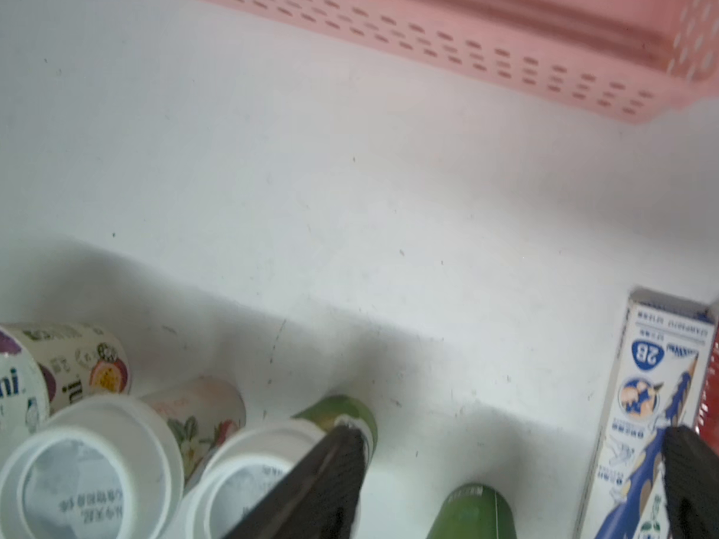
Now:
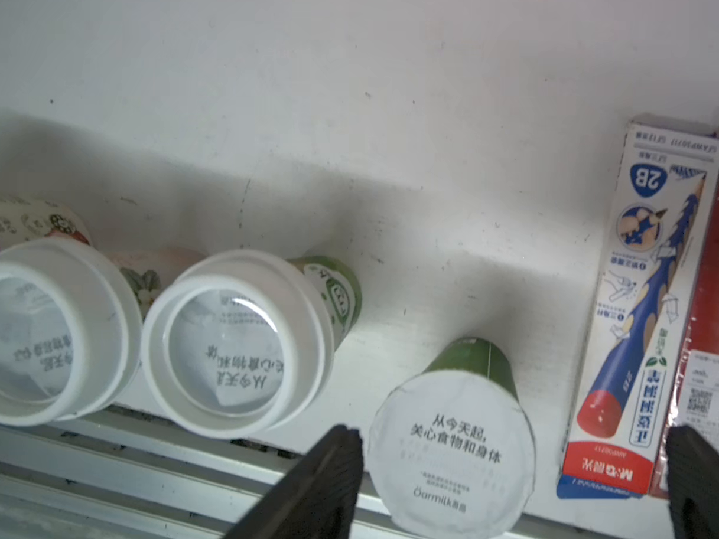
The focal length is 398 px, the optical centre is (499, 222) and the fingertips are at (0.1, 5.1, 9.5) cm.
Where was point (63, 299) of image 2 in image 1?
[120, 463]
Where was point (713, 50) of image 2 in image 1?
[706, 240]
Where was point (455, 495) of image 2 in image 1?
out of view
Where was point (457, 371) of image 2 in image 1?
out of view
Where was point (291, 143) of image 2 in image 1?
[327, 289]
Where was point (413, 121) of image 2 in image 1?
[439, 279]
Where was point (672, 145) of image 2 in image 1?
[669, 326]
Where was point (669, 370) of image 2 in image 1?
[662, 535]
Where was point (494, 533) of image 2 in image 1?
out of view
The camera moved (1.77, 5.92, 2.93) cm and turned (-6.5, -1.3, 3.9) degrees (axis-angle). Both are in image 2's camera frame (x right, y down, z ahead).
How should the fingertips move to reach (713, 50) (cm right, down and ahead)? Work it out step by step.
Match in image 1: (706, 240)
Lens distortion: small, but non-square pixels can throw off triangulation
Depth by eye ≈ 21.3 cm
Right of the camera ≈ 11.5 cm
Down from the camera ≈ -8.6 cm
From the fingertips = (right, down, depth) − fingertips = (11.5, -8.6, 21.3) − (0.1, 5.1, 9.5) = (11.4, -13.7, 11.8) cm
Between the fingers? no
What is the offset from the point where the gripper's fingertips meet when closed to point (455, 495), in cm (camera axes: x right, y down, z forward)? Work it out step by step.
Match in image 1: out of view, so can't triangulate
Depth by eye ≈ 15.3 cm
Right of the camera ≈ -1.7 cm
Down from the camera ≈ 9.8 cm
From the fingertips = (right, down, depth) − fingertips = (-1.7, 9.8, 15.3) − (0.1, 5.1, 9.5) = (-1.8, 4.7, 5.8) cm
Between the fingers? no
